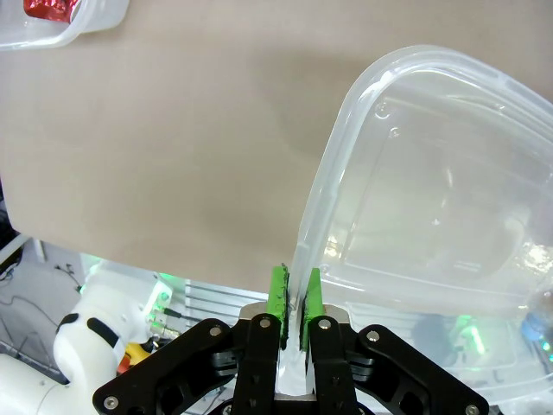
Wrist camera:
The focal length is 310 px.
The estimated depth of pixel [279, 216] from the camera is 350 millimeters.
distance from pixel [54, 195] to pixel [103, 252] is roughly 107 millimeters
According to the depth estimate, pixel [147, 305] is 514 millimeters from the camera.
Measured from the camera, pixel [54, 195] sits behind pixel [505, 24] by 125 millimeters.
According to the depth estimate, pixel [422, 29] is 250 millimeters from the camera.
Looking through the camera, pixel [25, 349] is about 2137 millimeters away.
